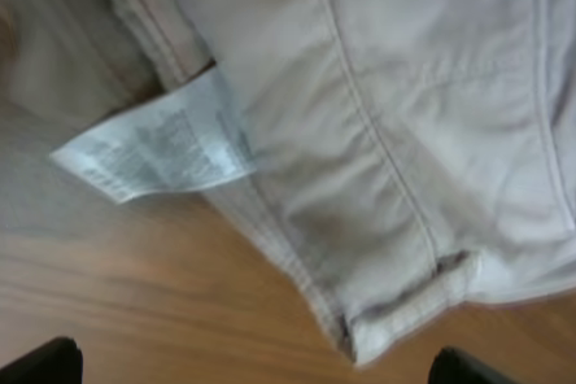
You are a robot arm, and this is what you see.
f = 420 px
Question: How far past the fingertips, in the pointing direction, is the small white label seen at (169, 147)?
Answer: 8.6 cm.

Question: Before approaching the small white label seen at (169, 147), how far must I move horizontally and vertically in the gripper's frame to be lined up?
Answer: 3.4 cm to the left and 2.3 cm up.

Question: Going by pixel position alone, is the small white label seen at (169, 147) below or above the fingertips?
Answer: Above.

